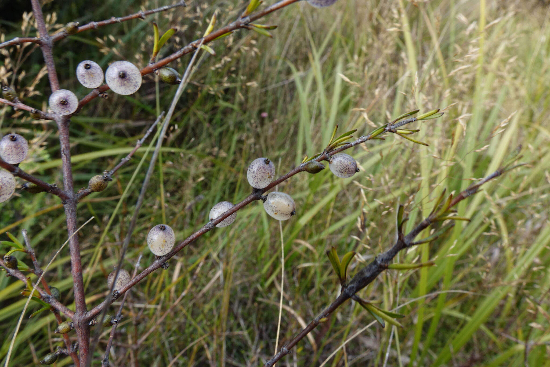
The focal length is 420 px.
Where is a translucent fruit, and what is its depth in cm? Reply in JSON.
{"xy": [123, 77], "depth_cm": 8.0}
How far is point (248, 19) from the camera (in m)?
0.08
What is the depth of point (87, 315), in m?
0.08
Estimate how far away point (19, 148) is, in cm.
7.5
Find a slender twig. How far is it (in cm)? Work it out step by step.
Pixel: (237, 208)
Endpoints: (86, 315), (413, 117)
Apparent span = sqrt((413 - 86)**2 + (315 - 117)**2) = 382 px
Real span ~ 7.2 cm
Depth = focal length * real span / apparent span = 420 * 7.2 / 382 = 7.9 cm
